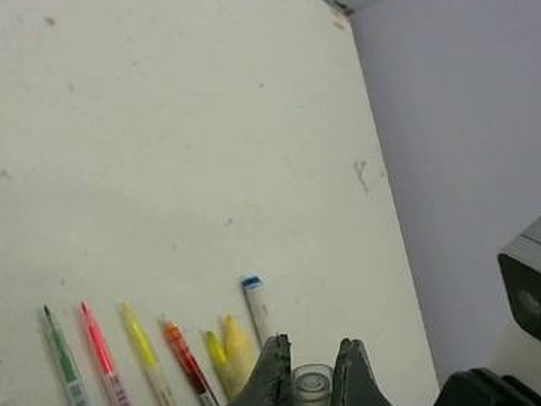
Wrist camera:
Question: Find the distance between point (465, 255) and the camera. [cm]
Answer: 81.9

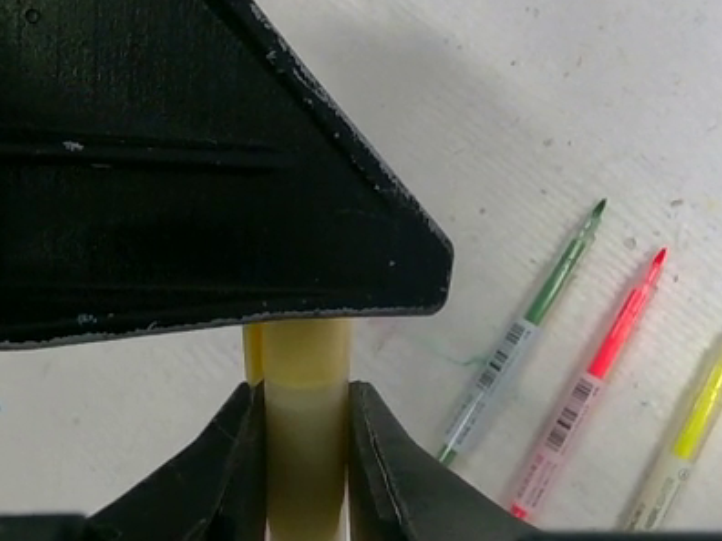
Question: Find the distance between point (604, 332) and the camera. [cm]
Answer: 23.4

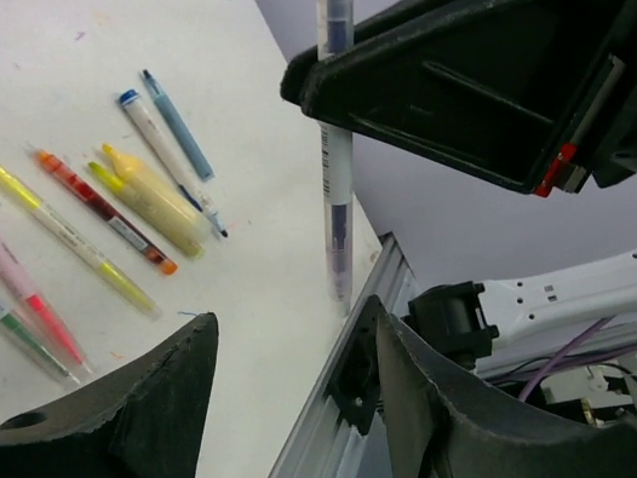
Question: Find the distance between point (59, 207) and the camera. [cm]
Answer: 29.0

